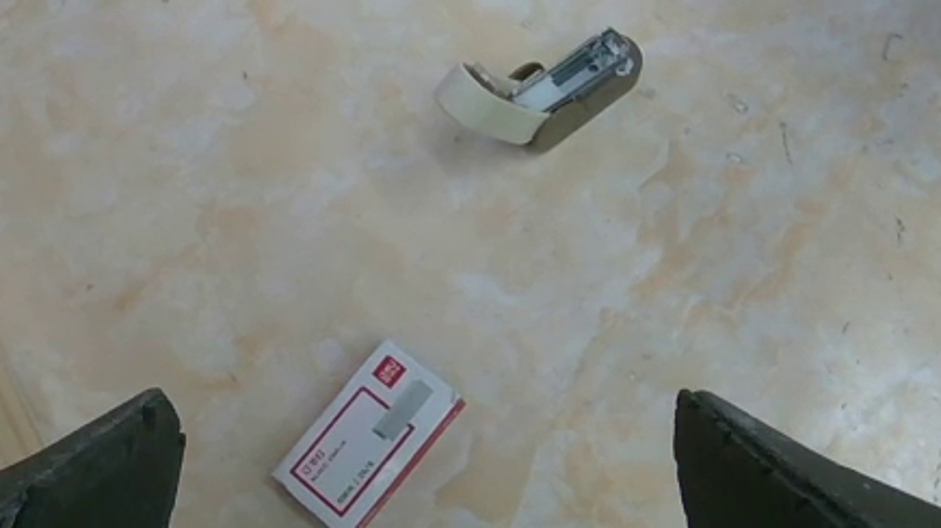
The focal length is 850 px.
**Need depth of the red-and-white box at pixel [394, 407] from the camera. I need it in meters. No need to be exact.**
About 0.32 meters.

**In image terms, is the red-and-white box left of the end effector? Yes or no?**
Yes.

